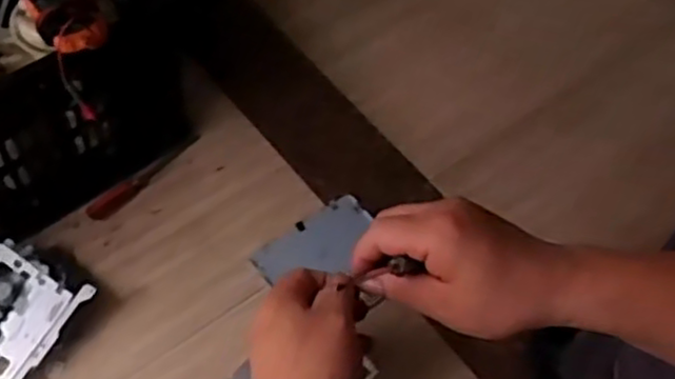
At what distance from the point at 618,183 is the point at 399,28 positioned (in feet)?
1.425

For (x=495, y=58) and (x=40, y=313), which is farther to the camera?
(x=495, y=58)

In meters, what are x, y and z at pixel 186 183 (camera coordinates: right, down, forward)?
(-0.218, -0.008, 1.079)

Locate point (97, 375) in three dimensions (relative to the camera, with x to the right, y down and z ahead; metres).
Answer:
(-0.291, 0.225, 0.896)

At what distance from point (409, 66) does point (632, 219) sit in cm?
42.6

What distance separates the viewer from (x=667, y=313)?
1.392 ft

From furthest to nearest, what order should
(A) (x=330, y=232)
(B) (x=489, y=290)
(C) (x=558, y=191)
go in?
(C) (x=558, y=191), (A) (x=330, y=232), (B) (x=489, y=290)

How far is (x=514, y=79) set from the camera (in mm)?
1246

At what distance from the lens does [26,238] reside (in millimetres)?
1001

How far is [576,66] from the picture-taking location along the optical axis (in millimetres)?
1252

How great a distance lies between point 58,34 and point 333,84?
1.703 ft

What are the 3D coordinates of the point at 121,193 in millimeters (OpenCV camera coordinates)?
(-301, 5, 1035)

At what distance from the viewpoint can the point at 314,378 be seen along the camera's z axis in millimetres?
381

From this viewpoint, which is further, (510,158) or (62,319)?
(510,158)

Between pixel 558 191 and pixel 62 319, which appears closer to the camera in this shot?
pixel 62 319

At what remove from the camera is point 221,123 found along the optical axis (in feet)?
3.751

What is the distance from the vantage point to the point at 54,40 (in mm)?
805

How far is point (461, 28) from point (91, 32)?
2.239 ft

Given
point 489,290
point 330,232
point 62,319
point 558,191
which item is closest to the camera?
point 489,290

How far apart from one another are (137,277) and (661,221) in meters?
0.797

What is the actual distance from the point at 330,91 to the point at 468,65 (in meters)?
0.235

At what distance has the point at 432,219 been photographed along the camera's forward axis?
0.432m

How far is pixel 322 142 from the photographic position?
1124 millimetres
